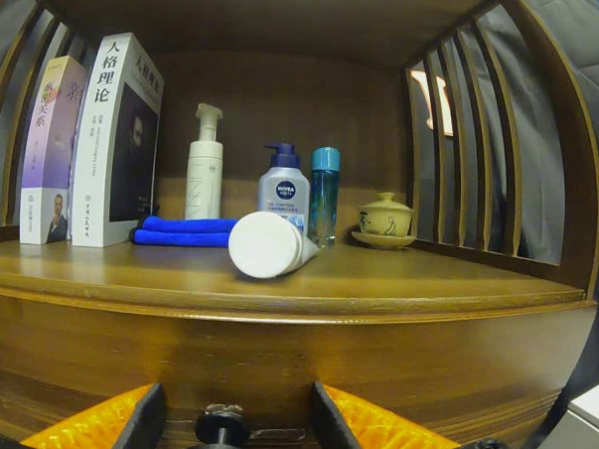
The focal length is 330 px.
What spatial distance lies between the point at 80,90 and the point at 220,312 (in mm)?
354

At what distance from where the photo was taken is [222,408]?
12.5 centimetres

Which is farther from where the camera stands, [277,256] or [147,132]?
[147,132]

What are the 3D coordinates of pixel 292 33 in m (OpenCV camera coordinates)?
(0.004, -0.349, 0.431)

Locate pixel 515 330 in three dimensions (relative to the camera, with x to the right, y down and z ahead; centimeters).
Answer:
(13.1, 6.4, 15.1)

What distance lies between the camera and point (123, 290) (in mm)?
127

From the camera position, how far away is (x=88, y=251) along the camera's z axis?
0.725 ft

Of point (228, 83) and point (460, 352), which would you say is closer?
point (460, 352)

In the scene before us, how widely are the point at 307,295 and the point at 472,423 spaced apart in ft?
0.514

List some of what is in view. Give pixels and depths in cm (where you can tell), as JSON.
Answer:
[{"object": "blue-capped pump bottle", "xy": [283, 186], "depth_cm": 37.8}, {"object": "folded blue cloth", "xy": [184, 227], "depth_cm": 30.8}, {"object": "white pump bottle", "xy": [204, 165], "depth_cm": 37.2}, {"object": "saucer", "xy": [384, 242], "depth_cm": 41.4}, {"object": "countertop", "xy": [163, 272]}, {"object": "white tube", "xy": [270, 244], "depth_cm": 17.0}]

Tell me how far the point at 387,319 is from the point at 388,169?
42.9 cm

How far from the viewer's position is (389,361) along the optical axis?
0.138 meters

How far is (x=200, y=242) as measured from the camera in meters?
0.306

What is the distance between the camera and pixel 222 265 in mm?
208

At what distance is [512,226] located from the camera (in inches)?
11.05

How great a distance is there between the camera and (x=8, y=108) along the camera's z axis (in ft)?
0.759

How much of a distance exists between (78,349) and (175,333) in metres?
0.052
